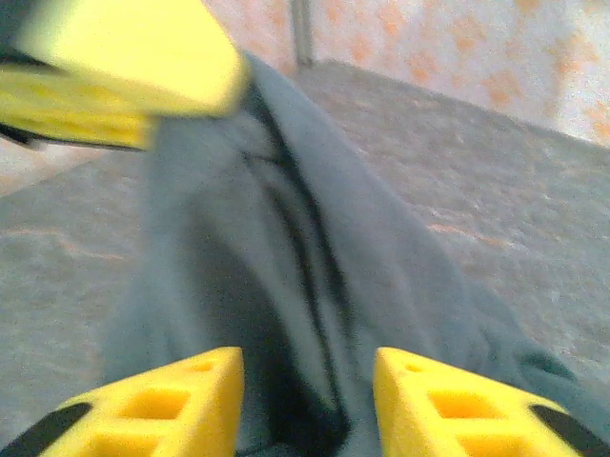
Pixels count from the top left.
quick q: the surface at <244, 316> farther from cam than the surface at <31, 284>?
No.

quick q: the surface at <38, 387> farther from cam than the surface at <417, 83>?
No.

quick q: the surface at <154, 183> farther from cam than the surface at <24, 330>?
No.

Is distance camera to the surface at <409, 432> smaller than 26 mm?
No.

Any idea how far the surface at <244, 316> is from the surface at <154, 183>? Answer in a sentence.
The surface at <244, 316> and the surface at <154, 183> sit about 46 mm from each other.

